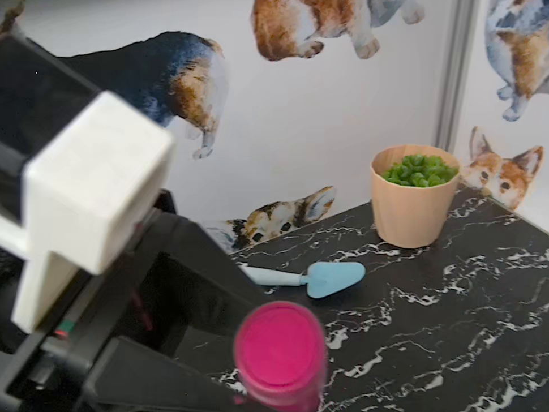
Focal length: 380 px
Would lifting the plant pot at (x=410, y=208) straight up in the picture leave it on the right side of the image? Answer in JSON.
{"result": "yes"}
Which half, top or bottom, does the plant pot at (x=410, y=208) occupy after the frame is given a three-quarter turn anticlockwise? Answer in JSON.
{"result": "bottom"}
